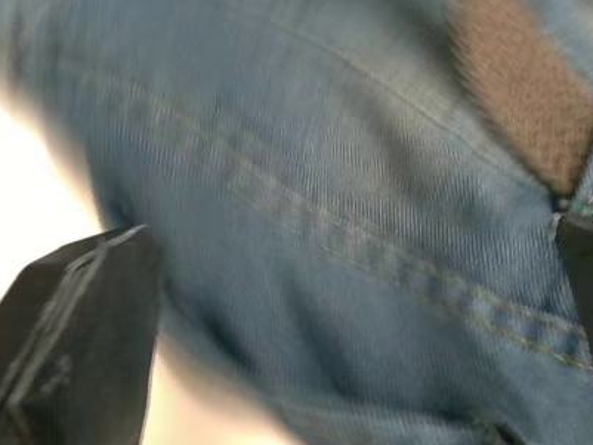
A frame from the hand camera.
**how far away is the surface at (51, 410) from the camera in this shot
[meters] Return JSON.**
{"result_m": 0.061}

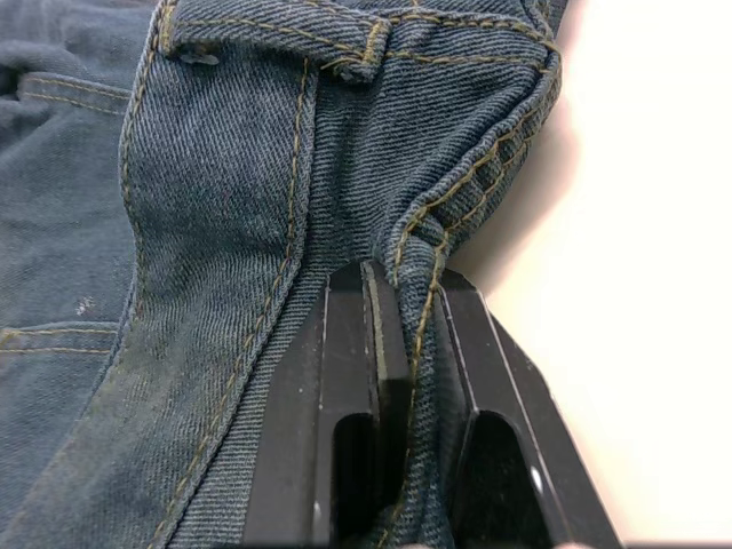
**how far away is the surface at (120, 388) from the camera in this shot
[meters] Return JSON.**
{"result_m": 0.105}

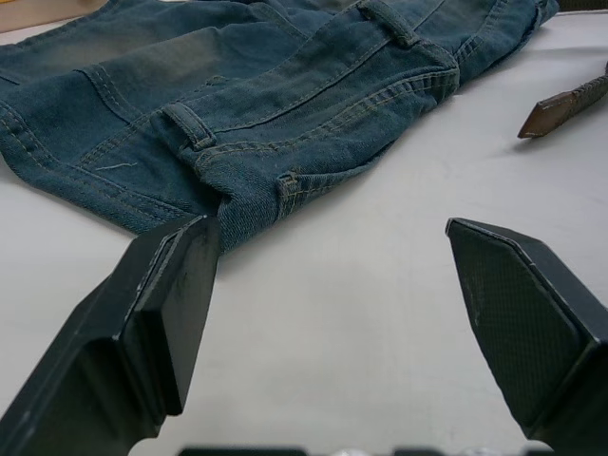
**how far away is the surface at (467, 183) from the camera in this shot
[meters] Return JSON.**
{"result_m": 0.201}

